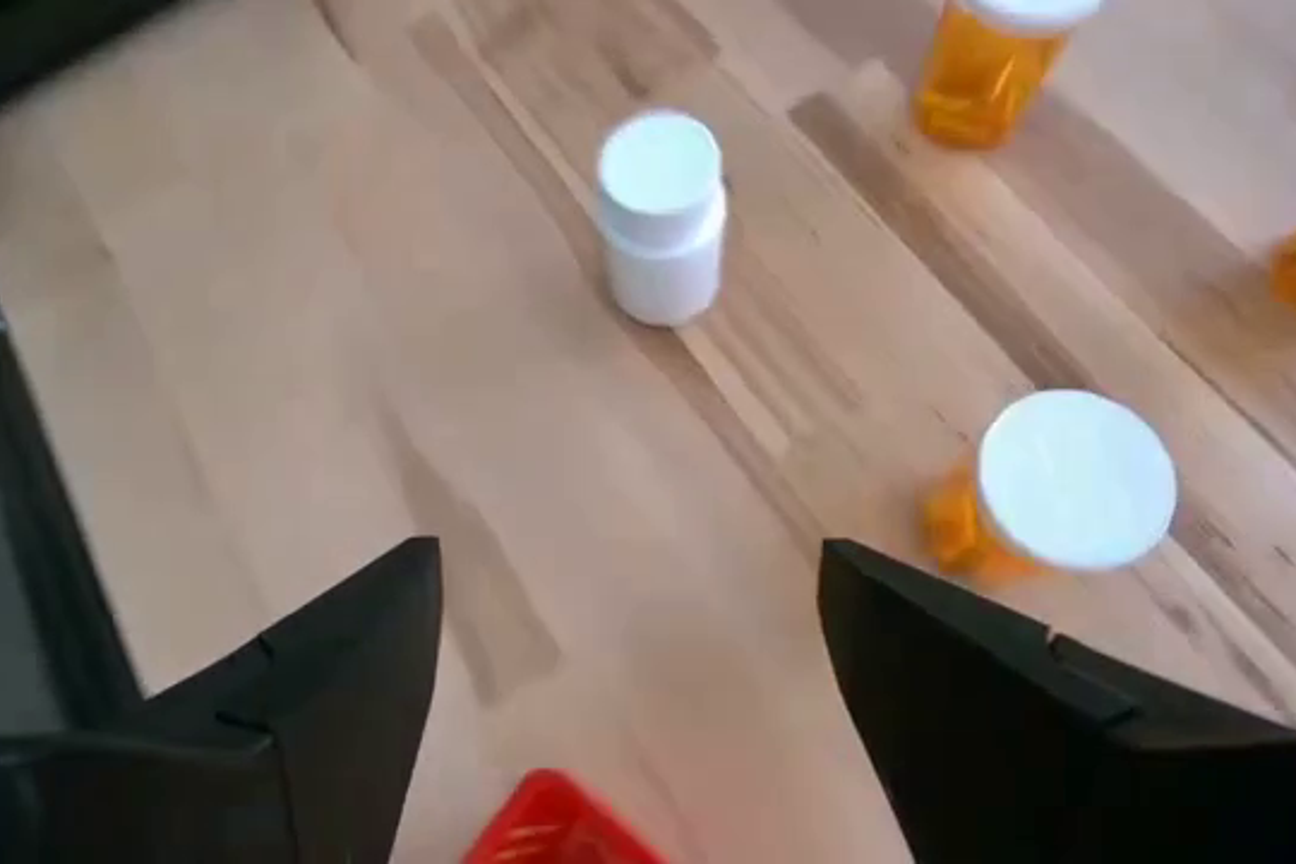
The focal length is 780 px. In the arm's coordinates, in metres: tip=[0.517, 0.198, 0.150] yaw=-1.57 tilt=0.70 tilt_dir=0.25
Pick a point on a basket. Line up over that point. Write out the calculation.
Basket: pixel (550, 826)
Where the gripper would land: (700, 637)
Error right in the picture: about -0.037 m
Error up in the picture: about -0.049 m
Picture right, in the arm's axes = (cos(yaw), sin(yaw)) = (cos(-1.57), sin(-1.57)) = (0.001, -1.000)
Picture up, in the arm's axes = (-sin(yaw), cos(yaw)) = (1.000, 0.001)
Move = error right * picture right + error up * picture up = -0.037 * (0.001, -1.000) + (-0.049) * (1.000, 0.001) = (-0.049, 0.037) m
New position = tip + move = (0.517, 0.198) + (-0.049, 0.037) = (0.468, 0.235) m
Length of the move = sqrt((-0.049)^2 + 0.037^2) = 0.061 m
Lined up already (within 0.02 m)? 0.061 >= 0.02, so no
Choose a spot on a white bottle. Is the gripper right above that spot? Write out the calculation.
White bottle: pixel (658, 164)
Where the gripper would land: (700, 637)
Error right in the picture: about -0.001 m
Error up in the picture: about 0.129 m
Picture right, in the arm's axes = (cos(yaw), sin(yaw)) = (cos(-1.57), sin(-1.57)) = (0.001, -1.000)
Picture up, in the arm's axes = (-sin(yaw), cos(yaw)) = (1.000, 0.001)
Move = error right * picture right + error up * picture up = -0.001 * (0.001, -1.000) + 0.129 * (1.000, 0.001) = (0.129, 0.001) m
New position = tip + move = (0.517, 0.198) + (0.129, 0.001) = (0.646, 0.199) m
Length of the move = sqrt(0.129^2 + 0.001^2) = 0.129 m
Lined up (within 0.02 m)? 0.129 >= 0.02, so no
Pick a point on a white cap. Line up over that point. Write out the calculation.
White cap: pixel (1074, 464)
Where the gripper would land: (700, 637)
Error right in the picture: about 0.096 m
Error up in the picture: about 0.036 m
Picture right, in the arm's axes = (cos(yaw), sin(yaw)) = (cos(-1.57), sin(-1.57)) = (0.001, -1.000)
Picture up, in the arm's axes = (-sin(yaw), cos(yaw)) = (1.000, 0.001)
Move = error right * picture right + error up * picture up = 0.096 * (0.001, -1.000) + 0.036 * (1.000, 0.001) = (0.036, -0.096) m
New position = tip + move = (0.517, 0.198) + (0.036, -0.096) = (0.553, 0.102) m
Length of the move = sqrt(0.036^2 + (-0.096)^2) = 0.103 m
Lined up already (within 0.02 m)? 0.103 >= 0.02, so no
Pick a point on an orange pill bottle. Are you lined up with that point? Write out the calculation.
Orange pill bottle: pixel (999, 37)
Where the gripper would land: (700, 637)
Error right in the picture: about 0.106 m
Error up in the picture: about 0.179 m
Picture right, in the arm's axes = (cos(yaw), sin(yaw)) = (cos(-1.57), sin(-1.57)) = (0.001, -1.000)
Picture up, in the arm's axes = (-sin(yaw), cos(yaw)) = (1.000, 0.001)
Move = error right * picture right + error up * picture up = 0.106 * (0.001, -1.000) + 0.179 * (1.000, 0.001) = (0.179, -0.106) m
New position = tip + move = (0.517, 0.198) + (0.179, -0.106) = (0.696, 0.092) m
Length of the move = sqrt(0.179^2 + (-0.106)^2) = 0.208 m
Lined up (within 0.02 m)? 0.208 >= 0.02, so no
